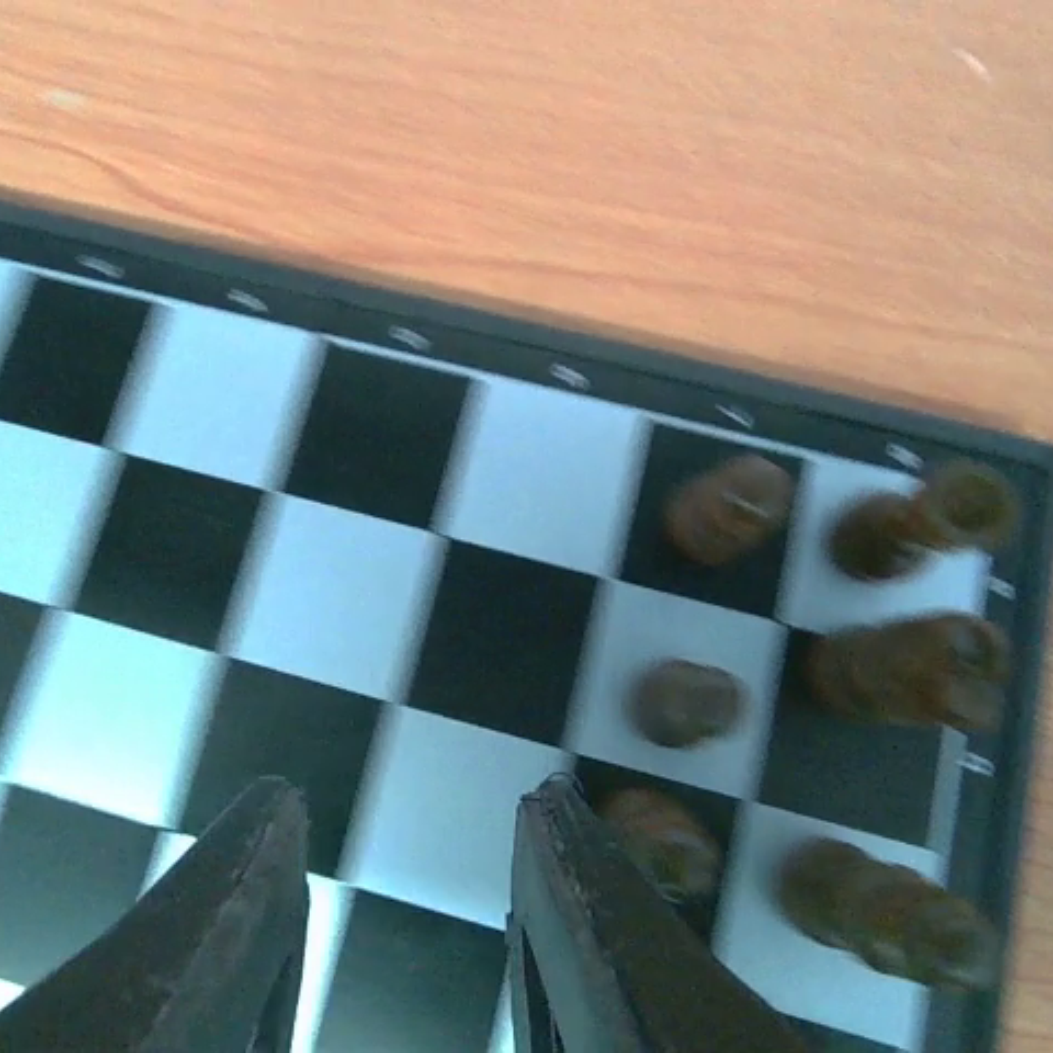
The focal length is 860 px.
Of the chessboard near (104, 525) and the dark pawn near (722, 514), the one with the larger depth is the chessboard.
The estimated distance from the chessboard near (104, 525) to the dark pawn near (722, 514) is 11 centimeters.
